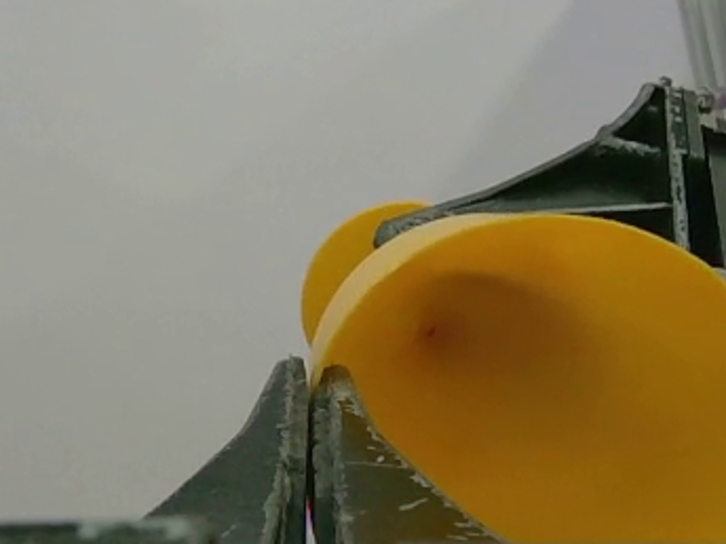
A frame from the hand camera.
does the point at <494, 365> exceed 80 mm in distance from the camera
yes
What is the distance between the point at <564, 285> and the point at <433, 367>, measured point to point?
around 36 mm
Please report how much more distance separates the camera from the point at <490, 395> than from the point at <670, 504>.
around 32 mm
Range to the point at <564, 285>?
around 183 mm
